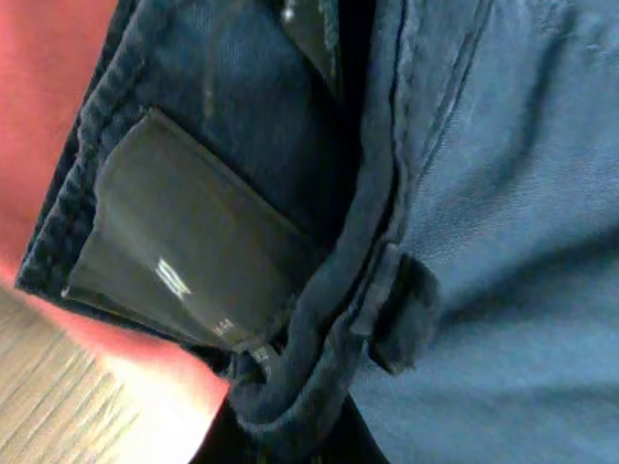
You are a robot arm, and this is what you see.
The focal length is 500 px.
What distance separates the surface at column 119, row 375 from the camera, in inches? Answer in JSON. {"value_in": 4.7}
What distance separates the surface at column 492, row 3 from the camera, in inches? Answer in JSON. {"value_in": 4.9}
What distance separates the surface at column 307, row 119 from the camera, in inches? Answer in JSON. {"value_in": 4.3}
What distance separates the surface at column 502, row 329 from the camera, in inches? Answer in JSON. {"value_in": 5.1}
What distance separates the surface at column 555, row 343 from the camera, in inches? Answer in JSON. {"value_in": 5.3}
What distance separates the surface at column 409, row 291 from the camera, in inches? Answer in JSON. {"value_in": 4.2}
